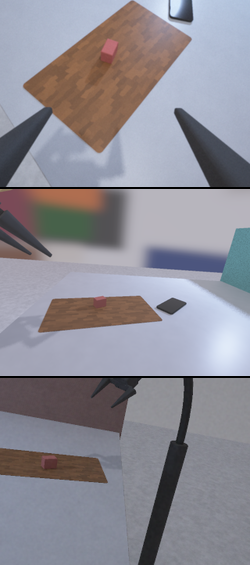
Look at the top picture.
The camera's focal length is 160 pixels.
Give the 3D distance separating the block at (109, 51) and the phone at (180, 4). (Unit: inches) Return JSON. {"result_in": 11.8}
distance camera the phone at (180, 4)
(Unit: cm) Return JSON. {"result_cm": 48.4}
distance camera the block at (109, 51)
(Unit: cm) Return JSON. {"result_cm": 35.0}
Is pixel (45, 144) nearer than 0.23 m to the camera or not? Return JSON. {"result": false}
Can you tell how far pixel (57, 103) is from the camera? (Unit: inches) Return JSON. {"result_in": 12.9}
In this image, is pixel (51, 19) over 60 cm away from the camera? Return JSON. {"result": false}
